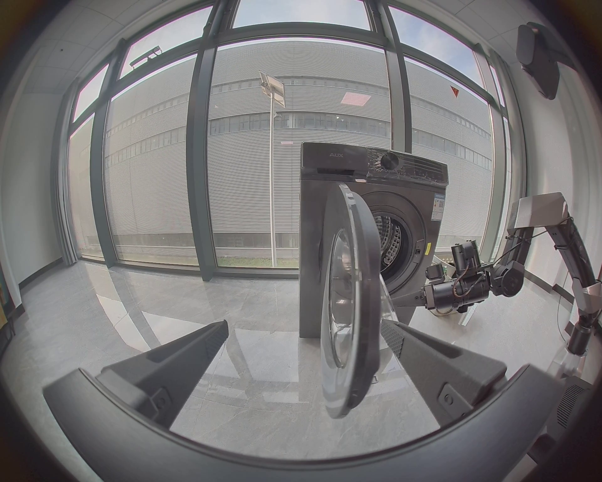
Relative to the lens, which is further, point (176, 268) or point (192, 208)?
point (176, 268)

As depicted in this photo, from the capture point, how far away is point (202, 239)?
1100mm

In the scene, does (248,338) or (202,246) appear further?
(202,246)

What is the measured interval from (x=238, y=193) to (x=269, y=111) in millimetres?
641

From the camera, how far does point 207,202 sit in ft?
3.741

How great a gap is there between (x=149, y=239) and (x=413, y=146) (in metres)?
2.449

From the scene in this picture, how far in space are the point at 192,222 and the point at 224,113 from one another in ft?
2.782

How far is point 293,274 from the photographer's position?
49.74 inches

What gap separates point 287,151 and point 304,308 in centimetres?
100.0

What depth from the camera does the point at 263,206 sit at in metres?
1.173

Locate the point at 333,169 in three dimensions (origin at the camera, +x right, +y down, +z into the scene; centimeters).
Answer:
(10.3, -22.0, 47.8)

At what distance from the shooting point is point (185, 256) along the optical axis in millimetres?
1272

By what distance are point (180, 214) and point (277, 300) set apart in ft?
3.423

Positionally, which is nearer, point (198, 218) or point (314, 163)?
point (314, 163)

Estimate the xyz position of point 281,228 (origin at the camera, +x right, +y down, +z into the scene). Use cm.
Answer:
(-14.3, -9.0, 122.3)

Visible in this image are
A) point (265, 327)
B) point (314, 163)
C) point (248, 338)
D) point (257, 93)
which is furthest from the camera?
point (257, 93)

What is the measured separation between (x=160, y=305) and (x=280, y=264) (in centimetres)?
94.2

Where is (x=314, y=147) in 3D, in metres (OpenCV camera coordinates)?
(0.042, -0.286, 0.461)

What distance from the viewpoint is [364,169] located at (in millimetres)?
473

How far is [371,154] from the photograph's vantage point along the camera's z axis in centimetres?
46.5

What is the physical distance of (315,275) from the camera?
59.3 cm

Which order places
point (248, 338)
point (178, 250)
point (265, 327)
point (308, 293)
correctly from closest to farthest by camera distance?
point (308, 293) → point (248, 338) → point (265, 327) → point (178, 250)

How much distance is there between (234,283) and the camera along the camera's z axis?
46.91 inches
